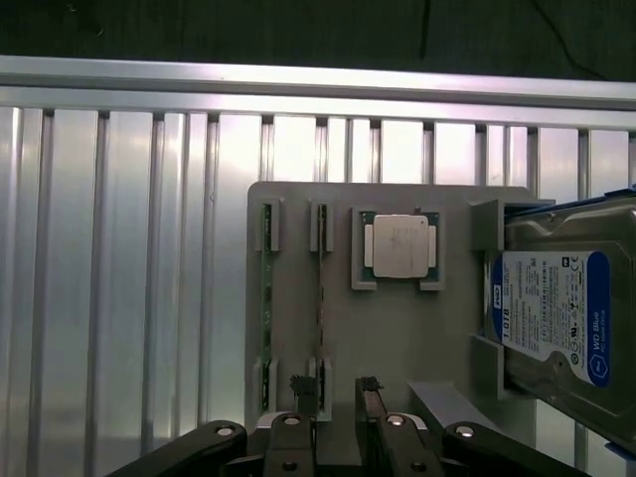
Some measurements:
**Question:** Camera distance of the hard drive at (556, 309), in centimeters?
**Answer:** 19.6 centimeters

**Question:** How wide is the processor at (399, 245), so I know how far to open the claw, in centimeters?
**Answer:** 4.9 centimeters

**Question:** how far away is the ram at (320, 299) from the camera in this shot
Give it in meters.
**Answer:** 0.271 meters

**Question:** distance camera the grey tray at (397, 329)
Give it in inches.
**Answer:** 10.9 inches

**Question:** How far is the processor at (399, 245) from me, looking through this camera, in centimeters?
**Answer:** 26.6 centimeters

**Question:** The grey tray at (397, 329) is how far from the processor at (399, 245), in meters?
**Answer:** 0.060 meters

